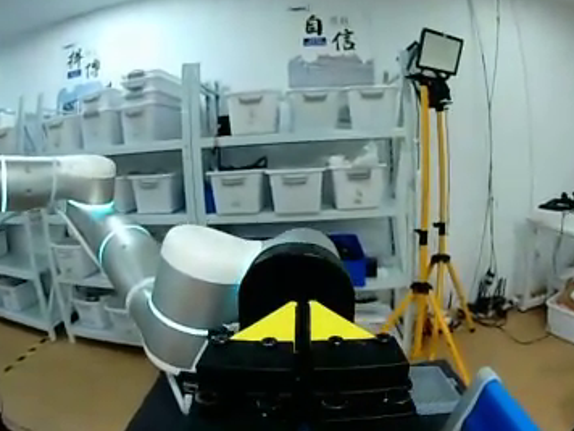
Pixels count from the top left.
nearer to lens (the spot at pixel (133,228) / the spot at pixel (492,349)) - the spot at pixel (133,228)
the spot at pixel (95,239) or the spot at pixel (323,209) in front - the spot at pixel (95,239)
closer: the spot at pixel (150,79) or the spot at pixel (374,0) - the spot at pixel (150,79)
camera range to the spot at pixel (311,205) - 1.7 metres
